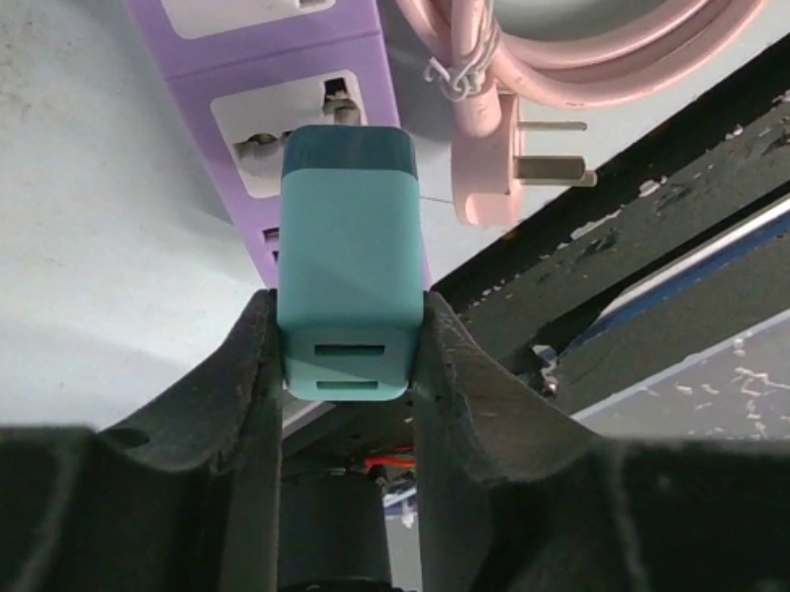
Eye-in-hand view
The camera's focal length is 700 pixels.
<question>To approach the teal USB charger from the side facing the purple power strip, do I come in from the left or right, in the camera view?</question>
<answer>left</answer>
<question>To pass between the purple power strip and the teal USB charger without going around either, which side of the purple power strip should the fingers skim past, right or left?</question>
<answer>right</answer>
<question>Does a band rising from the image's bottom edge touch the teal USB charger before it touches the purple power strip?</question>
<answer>yes</answer>
